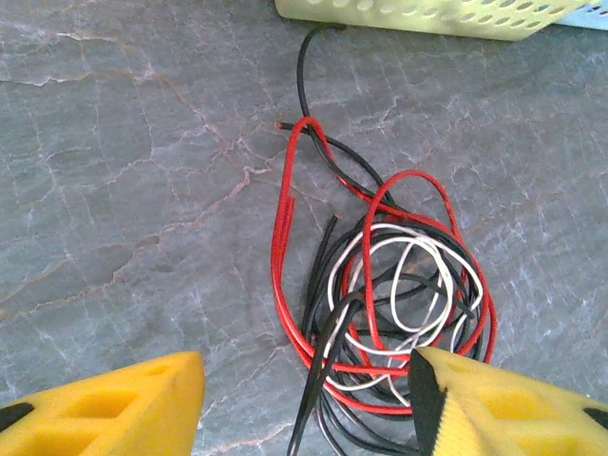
In the direction the gripper is pointing, how far off is the blue basket at (590, 16)? No need to be exact. Say it as you would aloud.
Answer:
Twenty-six centimetres.
How far do I shift left or right to line up with the blue basket at (590, 16)? No need to be exact. Say it as you would aloud.
Answer:
Right: twenty-one centimetres.
